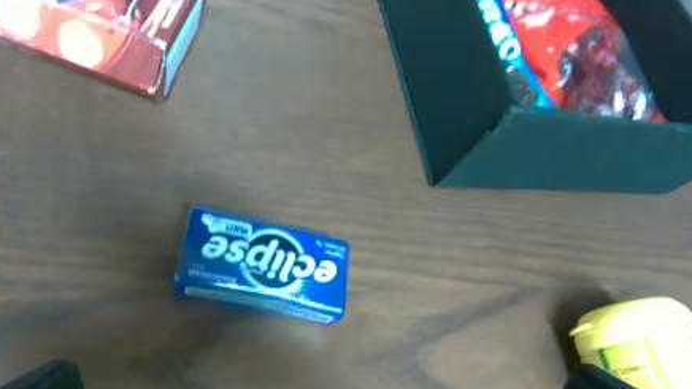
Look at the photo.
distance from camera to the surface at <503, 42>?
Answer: around 34.1 centimeters
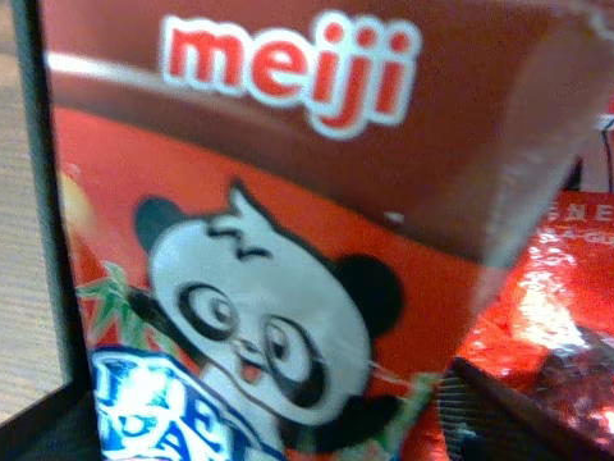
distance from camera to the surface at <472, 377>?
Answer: around 8.3 centimeters
